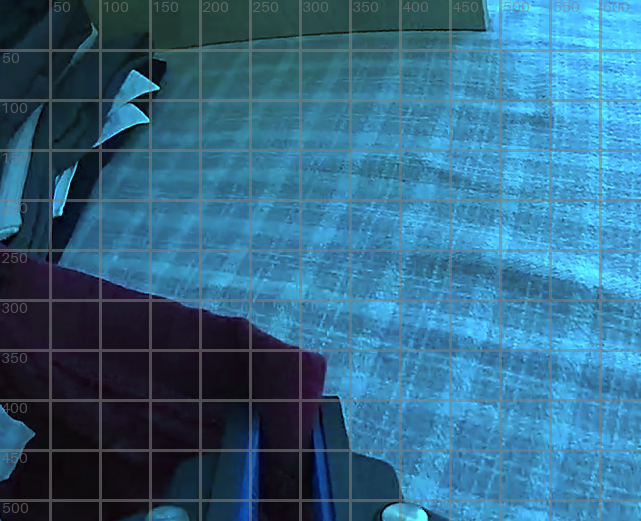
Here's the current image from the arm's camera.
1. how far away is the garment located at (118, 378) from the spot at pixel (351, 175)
Approx. 22.5 cm
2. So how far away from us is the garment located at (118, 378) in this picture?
Approx. 16.8 cm
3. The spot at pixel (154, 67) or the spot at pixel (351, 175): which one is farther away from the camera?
The spot at pixel (154, 67)
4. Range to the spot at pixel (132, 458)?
Approx. 16.3 cm
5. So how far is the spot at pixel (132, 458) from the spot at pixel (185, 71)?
Approx. 42.1 cm
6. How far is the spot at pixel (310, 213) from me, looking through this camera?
Approx. 34.5 cm
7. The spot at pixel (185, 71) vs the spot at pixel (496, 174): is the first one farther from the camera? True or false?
True
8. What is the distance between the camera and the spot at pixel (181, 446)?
Approx. 15.4 cm
